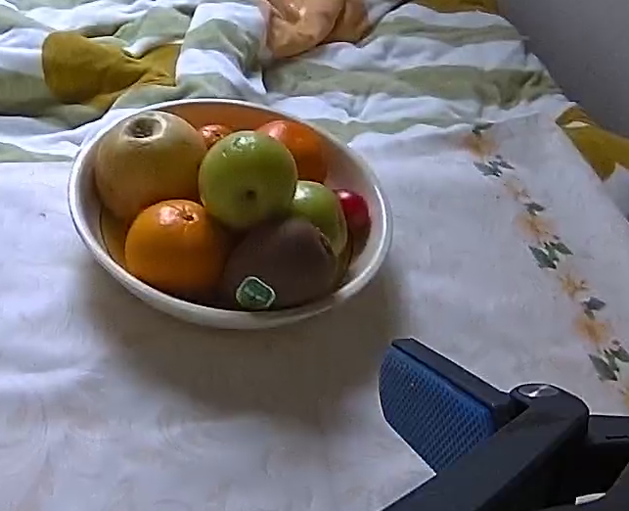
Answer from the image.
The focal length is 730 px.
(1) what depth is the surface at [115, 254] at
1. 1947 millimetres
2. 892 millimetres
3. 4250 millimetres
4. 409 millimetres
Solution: 4. 409 millimetres
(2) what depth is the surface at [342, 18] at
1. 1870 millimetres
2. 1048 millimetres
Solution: 2. 1048 millimetres
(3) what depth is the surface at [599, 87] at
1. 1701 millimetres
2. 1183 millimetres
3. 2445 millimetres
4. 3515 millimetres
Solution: 2. 1183 millimetres
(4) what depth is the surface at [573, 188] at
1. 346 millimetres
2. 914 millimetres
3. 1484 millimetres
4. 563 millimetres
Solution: 4. 563 millimetres
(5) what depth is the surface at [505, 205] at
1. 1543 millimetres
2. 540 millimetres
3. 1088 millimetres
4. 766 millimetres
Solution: 2. 540 millimetres
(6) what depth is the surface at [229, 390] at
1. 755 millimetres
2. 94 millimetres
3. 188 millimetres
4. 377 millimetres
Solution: 4. 377 millimetres
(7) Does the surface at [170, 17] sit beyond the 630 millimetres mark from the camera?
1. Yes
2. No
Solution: 1. Yes
